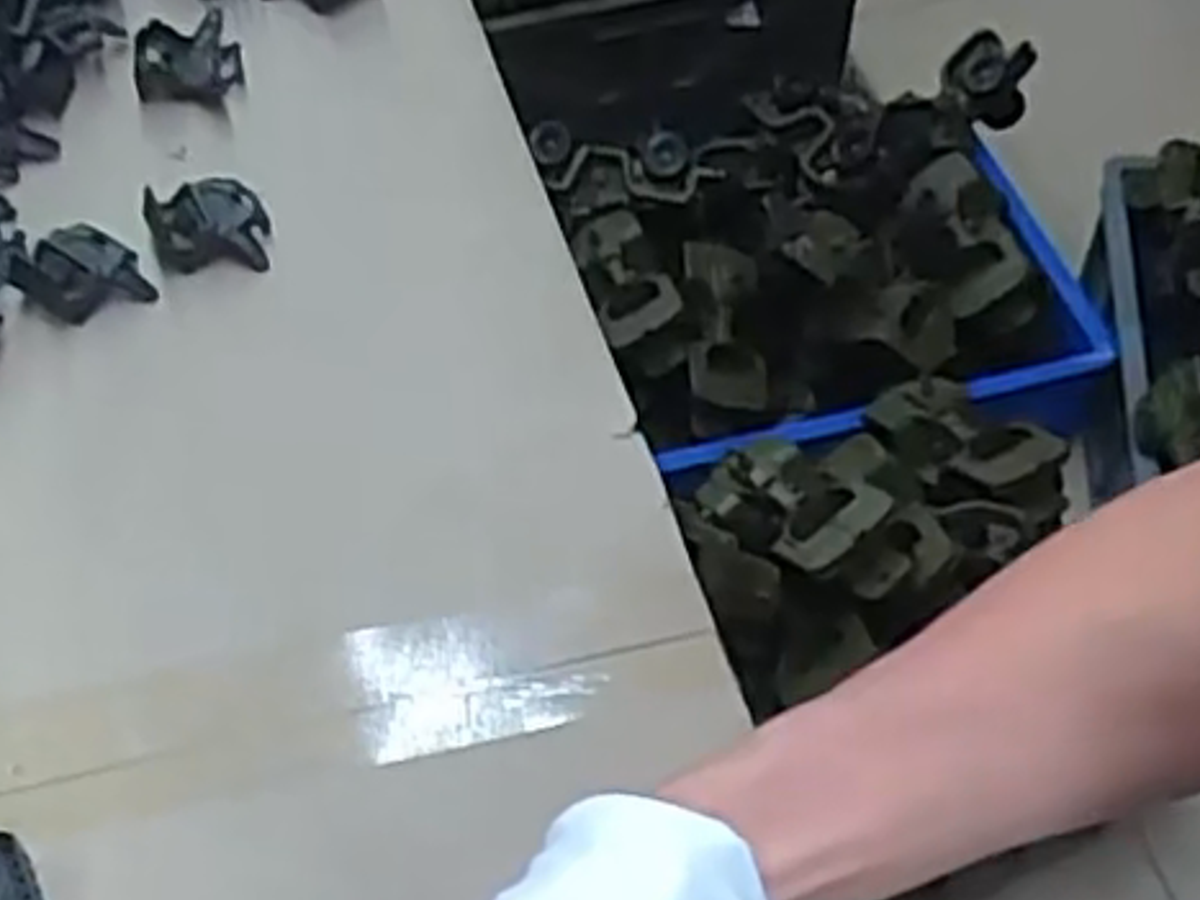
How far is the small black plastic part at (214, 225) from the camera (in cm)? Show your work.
Endpoints: (146, 225), (271, 226)
True size ≈ 6.1 cm
Apparent size = √((271 - 146)² + (226 - 225)²) = 125 px
Focal length ≈ 1550 px
Distance from the camera = focal length × true size / apparent size = 1550 × 6.1 / 125 = 75.6 cm
